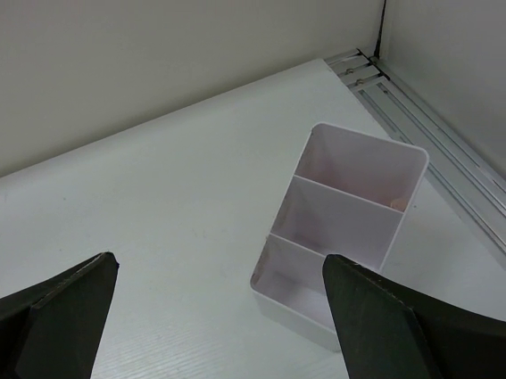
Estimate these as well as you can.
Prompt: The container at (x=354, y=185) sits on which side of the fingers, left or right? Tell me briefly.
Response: From what I can see, right.

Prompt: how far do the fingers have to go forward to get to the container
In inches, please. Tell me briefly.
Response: Approximately 6.2 inches.

